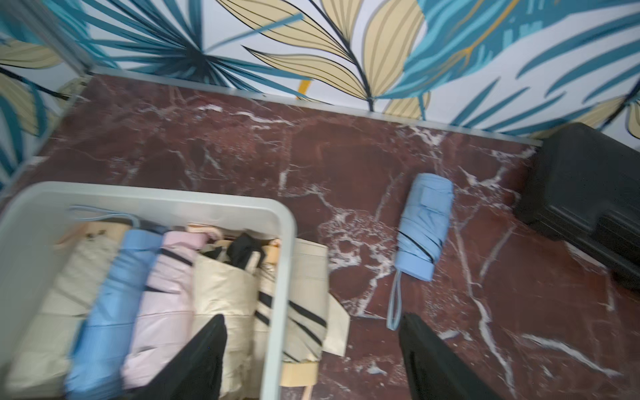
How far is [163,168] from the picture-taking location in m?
0.411

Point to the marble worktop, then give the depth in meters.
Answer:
(346, 156), 0.426 meters

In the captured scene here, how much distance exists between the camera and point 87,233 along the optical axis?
0.276m

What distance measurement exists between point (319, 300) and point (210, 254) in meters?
0.150

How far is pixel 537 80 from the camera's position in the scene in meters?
0.372

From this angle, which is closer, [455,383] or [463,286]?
[455,383]

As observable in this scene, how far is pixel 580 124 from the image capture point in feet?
1.259

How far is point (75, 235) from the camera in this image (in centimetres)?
27.3

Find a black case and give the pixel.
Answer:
(588, 186)

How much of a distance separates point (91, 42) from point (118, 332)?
0.573 meters

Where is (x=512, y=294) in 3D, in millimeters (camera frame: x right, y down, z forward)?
(302, 139, 342)

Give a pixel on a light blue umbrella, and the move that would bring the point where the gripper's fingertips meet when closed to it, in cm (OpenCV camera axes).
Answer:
[424,224], offset (16.7, -1.1, 24.6)

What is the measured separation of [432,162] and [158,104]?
1.845 feet

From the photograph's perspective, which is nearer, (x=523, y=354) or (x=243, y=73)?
(x=523, y=354)

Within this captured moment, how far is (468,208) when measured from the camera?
392 mm

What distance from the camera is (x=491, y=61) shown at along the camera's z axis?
36.0cm

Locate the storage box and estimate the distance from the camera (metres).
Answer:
(287, 242), 0.219 metres

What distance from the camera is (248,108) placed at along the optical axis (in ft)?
1.522

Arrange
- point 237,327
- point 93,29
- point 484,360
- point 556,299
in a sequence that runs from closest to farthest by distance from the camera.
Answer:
1. point 237,327
2. point 484,360
3. point 556,299
4. point 93,29

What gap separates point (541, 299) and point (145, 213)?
22.51 inches

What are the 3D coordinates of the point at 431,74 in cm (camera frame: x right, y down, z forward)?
(20.6, -20.1, 39.7)
